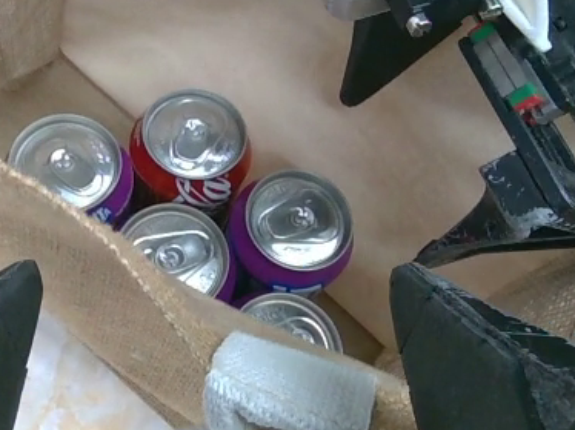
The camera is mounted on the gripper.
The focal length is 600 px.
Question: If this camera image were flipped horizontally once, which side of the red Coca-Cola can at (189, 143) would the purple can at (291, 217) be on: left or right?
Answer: left

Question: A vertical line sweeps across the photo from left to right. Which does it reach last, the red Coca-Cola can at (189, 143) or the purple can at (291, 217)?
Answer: the purple can

